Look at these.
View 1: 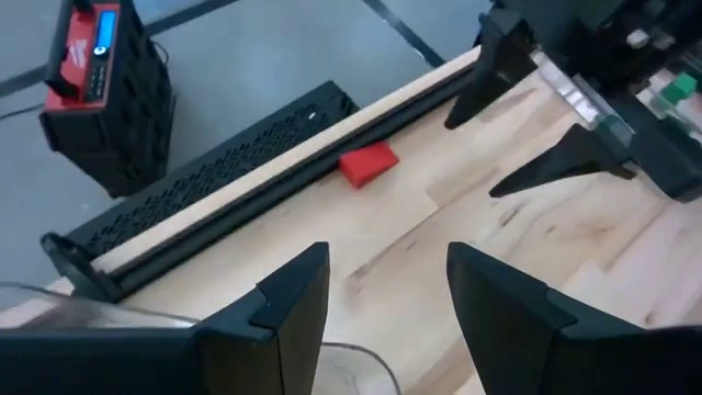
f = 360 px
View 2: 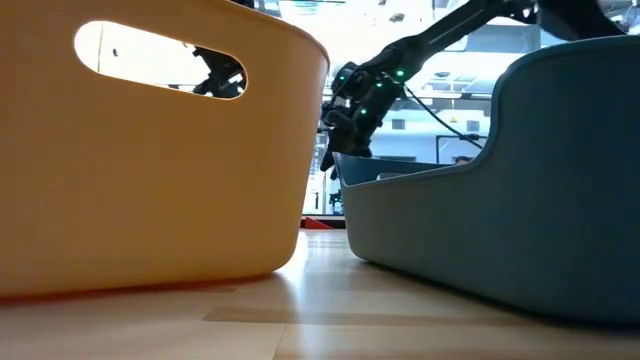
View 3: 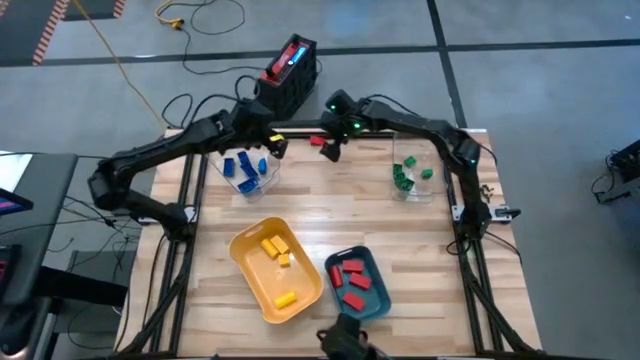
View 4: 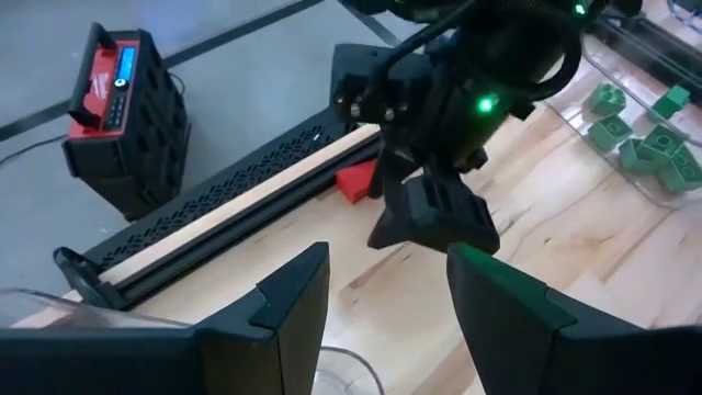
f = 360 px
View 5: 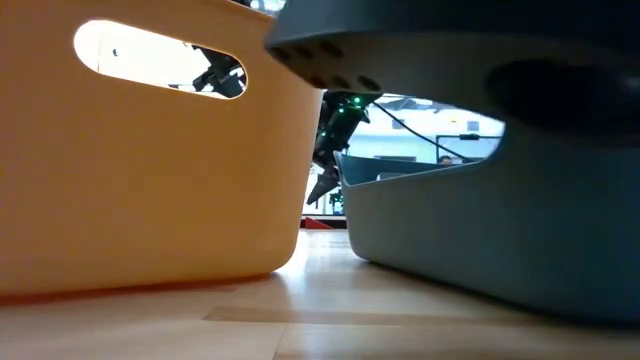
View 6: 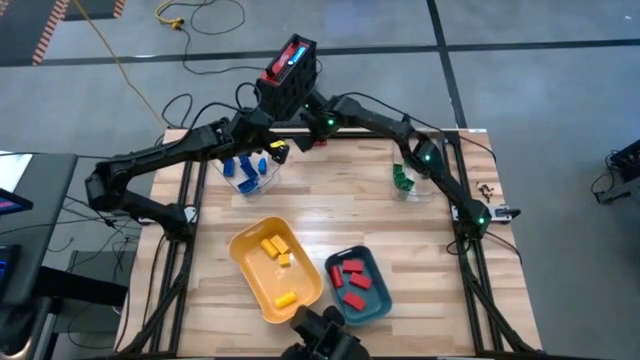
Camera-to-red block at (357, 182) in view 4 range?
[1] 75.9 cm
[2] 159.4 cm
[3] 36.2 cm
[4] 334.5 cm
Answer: 3
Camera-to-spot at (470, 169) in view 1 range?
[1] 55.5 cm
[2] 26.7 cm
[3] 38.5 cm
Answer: 3
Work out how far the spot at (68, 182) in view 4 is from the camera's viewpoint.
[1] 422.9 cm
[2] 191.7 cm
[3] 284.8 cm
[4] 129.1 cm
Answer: 4
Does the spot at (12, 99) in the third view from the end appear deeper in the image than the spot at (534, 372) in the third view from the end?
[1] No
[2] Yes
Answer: 2
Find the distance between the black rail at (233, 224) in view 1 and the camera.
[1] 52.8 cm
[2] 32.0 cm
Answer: 2
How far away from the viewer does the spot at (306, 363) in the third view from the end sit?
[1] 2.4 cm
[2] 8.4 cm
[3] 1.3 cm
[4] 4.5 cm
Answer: 2
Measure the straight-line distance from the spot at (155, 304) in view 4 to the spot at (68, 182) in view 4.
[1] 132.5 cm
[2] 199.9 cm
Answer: 1
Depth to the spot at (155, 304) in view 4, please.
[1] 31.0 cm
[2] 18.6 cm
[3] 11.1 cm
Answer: 1
